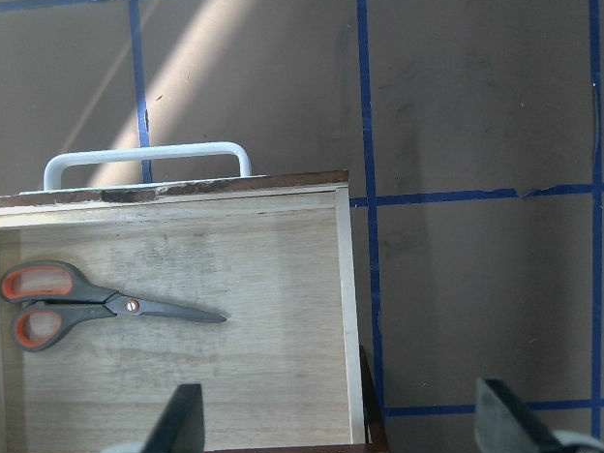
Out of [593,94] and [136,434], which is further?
[593,94]

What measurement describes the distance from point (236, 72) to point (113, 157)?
0.183 m

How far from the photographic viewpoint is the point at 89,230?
393 millimetres

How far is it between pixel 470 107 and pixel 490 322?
232 millimetres

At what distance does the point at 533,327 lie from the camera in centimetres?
48.8

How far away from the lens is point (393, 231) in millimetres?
486

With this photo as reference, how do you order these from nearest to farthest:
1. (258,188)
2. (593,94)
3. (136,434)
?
(258,188) → (136,434) → (593,94)

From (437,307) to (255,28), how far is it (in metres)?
0.357

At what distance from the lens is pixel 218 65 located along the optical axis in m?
0.480

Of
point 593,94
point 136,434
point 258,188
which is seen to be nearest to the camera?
point 258,188

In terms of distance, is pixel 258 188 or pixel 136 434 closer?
pixel 258 188

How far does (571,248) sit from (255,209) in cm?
35.0

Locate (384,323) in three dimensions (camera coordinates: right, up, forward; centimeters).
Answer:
(9.1, -10.8, 49.6)

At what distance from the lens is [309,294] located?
1.246 ft

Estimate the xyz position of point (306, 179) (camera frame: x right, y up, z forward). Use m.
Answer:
(0.003, 0.033, 0.318)

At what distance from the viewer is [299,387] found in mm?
378

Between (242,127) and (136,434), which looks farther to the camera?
(242,127)

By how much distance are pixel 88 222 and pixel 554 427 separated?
1.738 ft

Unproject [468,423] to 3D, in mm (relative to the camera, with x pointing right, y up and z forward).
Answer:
(187, -221, 502)

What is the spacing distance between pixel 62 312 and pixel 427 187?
37.1 cm

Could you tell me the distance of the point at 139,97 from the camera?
48.7 cm

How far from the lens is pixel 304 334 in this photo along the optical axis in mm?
379

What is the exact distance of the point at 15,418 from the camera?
39.1 cm
